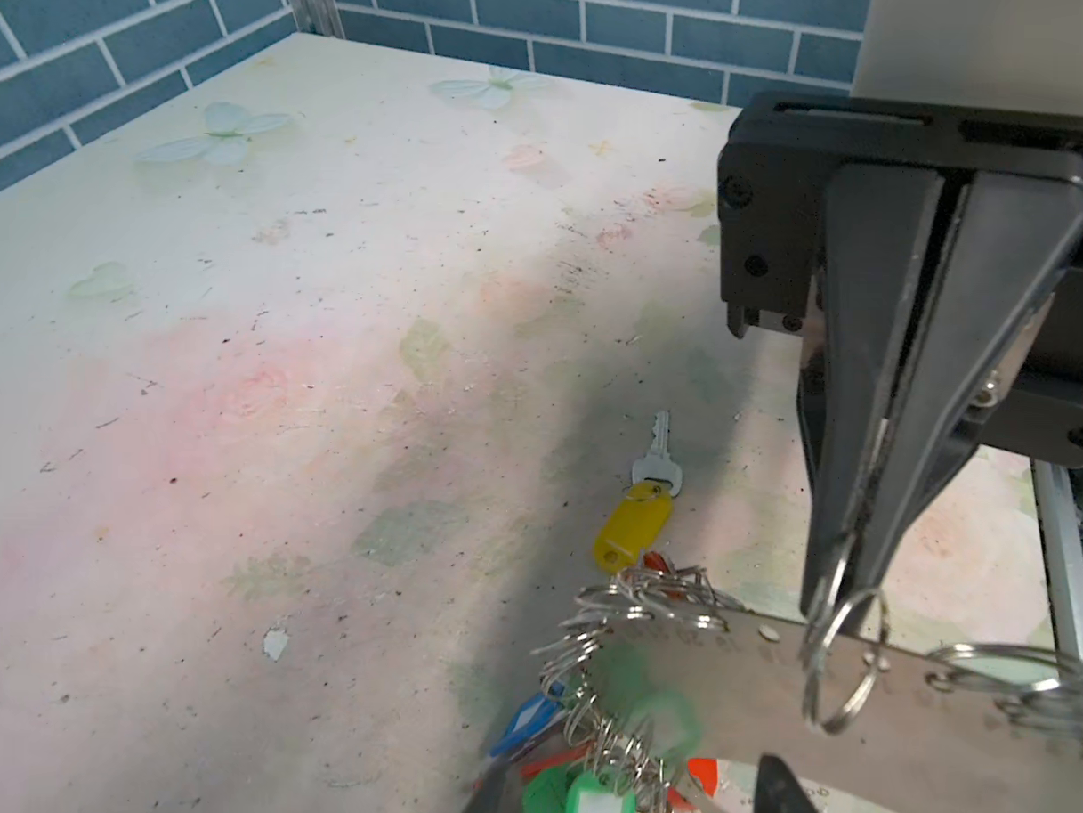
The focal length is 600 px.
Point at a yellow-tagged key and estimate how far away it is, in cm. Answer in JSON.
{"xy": [645, 508], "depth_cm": 28.1}
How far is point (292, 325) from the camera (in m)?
0.360
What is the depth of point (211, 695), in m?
0.230
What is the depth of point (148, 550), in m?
0.267
